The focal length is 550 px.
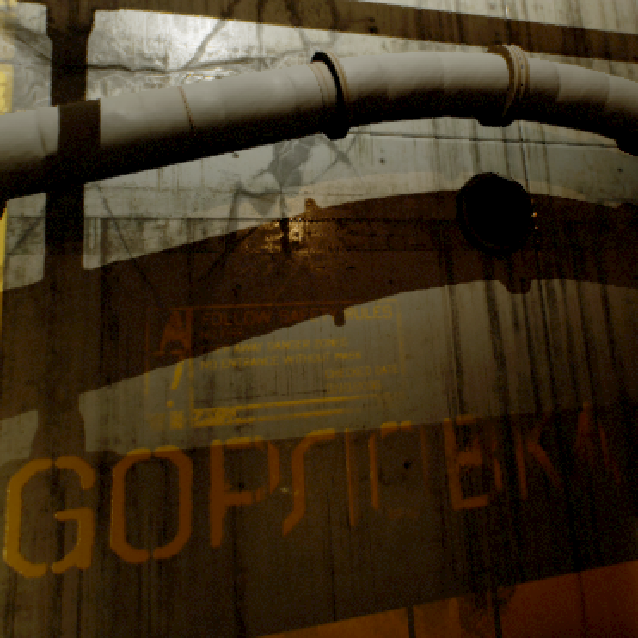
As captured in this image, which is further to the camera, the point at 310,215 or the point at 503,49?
the point at 310,215

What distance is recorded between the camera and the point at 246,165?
4.70m

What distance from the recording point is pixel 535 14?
5566 millimetres

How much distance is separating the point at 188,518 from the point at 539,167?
14.9ft

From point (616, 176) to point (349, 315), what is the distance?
3.38 m

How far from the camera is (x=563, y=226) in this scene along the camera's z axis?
544cm

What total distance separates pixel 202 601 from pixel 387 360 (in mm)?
2302

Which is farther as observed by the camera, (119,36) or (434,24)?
(434,24)

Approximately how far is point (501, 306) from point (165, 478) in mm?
3269

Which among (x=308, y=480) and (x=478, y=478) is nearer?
(x=308, y=480)

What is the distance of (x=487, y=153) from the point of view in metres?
5.29

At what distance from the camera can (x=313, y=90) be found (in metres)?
3.60

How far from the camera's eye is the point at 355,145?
4953 millimetres

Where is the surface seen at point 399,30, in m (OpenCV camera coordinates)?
(0.81, -2.90, 5.15)

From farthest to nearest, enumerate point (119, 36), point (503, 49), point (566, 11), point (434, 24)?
point (566, 11), point (434, 24), point (119, 36), point (503, 49)

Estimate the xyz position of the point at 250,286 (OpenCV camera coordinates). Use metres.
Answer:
(-0.57, -0.30, 4.64)

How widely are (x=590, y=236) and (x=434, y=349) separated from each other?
7.04ft

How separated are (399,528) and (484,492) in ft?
2.73

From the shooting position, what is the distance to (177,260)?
4.52 meters

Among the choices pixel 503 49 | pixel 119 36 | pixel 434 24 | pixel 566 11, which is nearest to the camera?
pixel 503 49

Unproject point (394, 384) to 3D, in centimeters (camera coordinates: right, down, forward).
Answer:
(67, 54, 489)

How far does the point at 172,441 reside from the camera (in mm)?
4429

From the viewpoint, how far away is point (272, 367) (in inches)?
183
